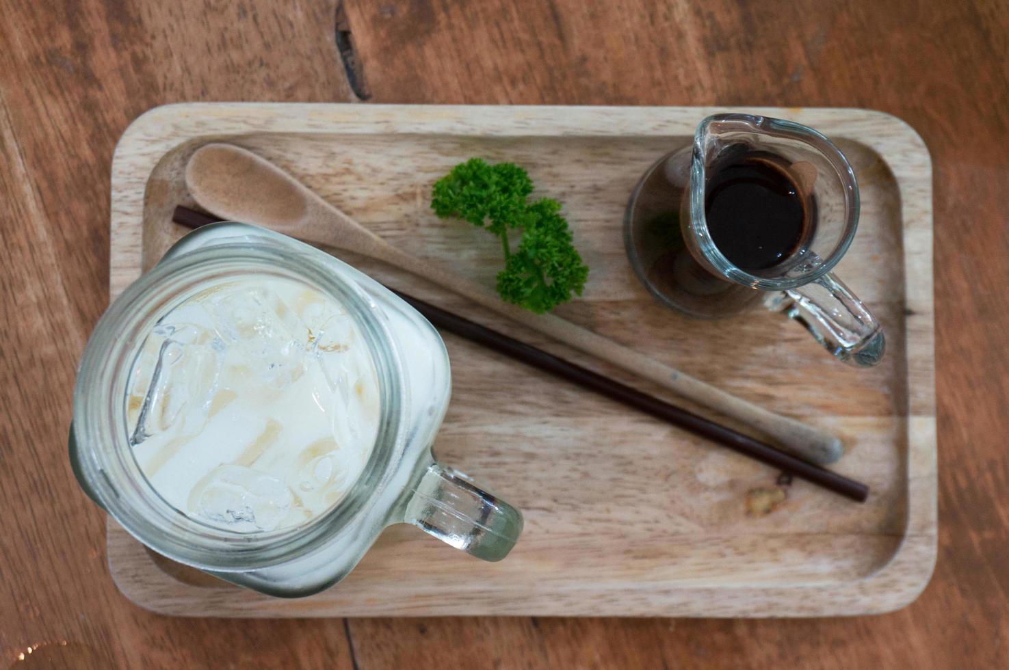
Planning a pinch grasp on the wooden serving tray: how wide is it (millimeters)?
153
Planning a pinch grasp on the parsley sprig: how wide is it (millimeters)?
26
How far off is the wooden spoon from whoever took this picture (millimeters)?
273
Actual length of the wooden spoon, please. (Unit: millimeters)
201
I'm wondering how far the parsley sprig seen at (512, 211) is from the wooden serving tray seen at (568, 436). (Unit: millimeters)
67
